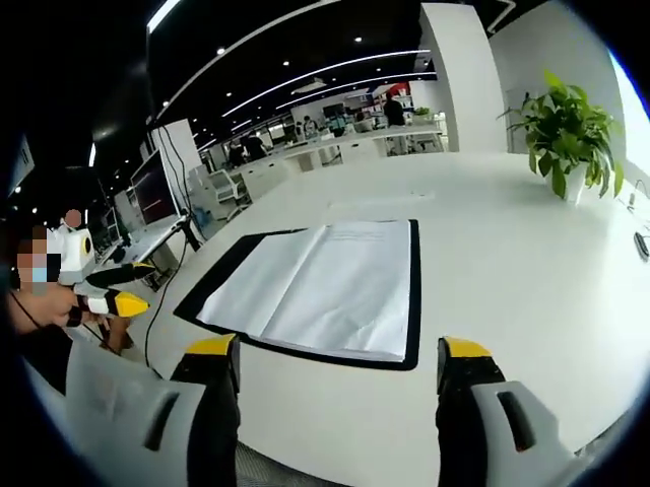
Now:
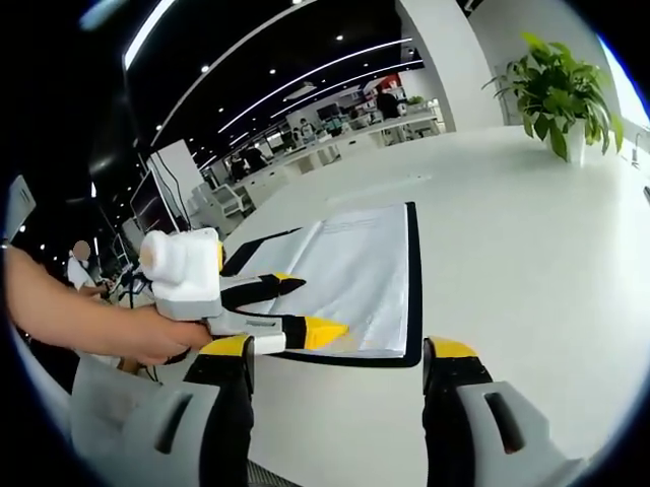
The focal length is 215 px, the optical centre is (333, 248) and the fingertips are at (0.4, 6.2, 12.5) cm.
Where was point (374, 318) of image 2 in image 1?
[376, 324]
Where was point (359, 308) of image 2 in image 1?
[362, 314]
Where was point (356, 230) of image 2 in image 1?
[363, 241]
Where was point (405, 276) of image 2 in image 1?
[407, 289]
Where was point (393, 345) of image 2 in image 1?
[395, 350]
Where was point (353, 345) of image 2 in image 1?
[357, 347]
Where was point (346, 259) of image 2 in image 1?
[352, 267]
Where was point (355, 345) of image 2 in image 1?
[359, 347]
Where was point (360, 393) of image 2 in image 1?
[362, 389]
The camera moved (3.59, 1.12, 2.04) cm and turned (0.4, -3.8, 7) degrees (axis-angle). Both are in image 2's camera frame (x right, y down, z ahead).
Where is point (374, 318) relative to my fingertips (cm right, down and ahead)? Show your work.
In image 1: (376, 324)
Lens distortion: too large to triangulate
Depth ≈ 20.5 cm
Right of the camera ≈ 4.1 cm
Down from the camera ≈ 7.0 cm
Offset = (right, down, depth) − fingertips = (4.1, 7.0, 20.5) − (0.4, 6.2, 12.5) = (3.7, 0.8, 8.0) cm
Would closing now pinch that exact spot? no
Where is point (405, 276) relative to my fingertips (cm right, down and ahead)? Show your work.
In image 1: (407, 289)
Lens distortion: too large to triangulate
Depth ≈ 24.1 cm
Right of the camera ≈ 8.5 cm
Down from the camera ≈ 3.3 cm
Offset = (right, down, depth) − fingertips = (8.5, 3.3, 24.1) − (0.4, 6.2, 12.5) = (8.1, -2.9, 11.6) cm
Would closing now pinch that exact spot? no
